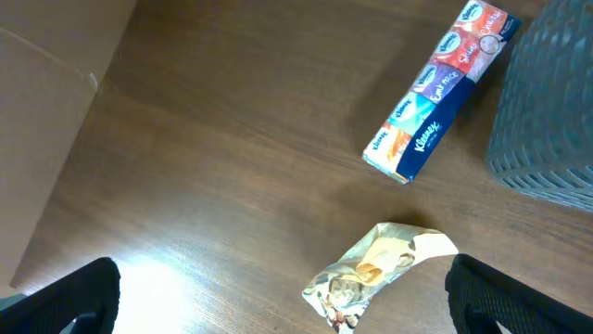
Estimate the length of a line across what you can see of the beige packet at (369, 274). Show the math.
Physical span ≈ 17.4 cm
Endpoints: (319, 313), (429, 229)
Span in pixels = √((429 − 319)² + (313 − 229)²) = 138 px
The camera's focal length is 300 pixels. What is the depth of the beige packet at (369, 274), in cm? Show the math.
Depth = focal length × physical span ÷ span in pixels = 300 × 17.4 ÷ 138 = 37.8 cm
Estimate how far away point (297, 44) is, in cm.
50.5
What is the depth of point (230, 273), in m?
0.461
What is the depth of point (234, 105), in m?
0.505
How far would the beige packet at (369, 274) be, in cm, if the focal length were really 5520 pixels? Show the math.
Depth = focal length × physical span ÷ span in pixels = 5520 × 17.4 ÷ 138 = 696.0 cm
